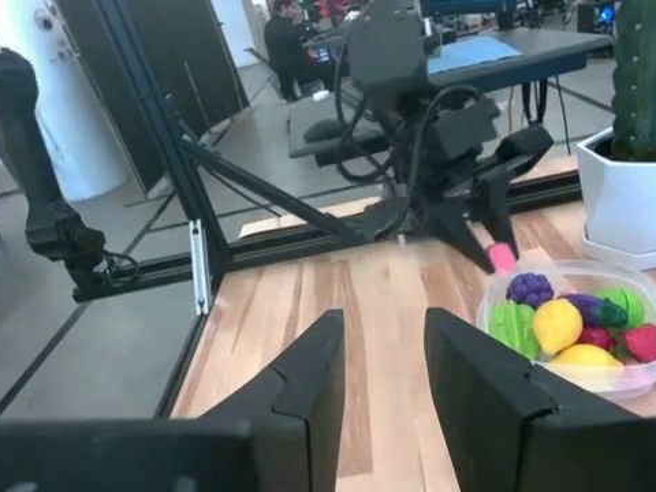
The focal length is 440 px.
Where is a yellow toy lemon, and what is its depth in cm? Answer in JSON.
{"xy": [558, 325], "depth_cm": 40.7}
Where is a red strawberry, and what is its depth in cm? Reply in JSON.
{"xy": [647, 336], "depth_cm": 38.2}
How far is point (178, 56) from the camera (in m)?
4.44
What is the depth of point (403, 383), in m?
0.47
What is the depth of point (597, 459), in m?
0.04
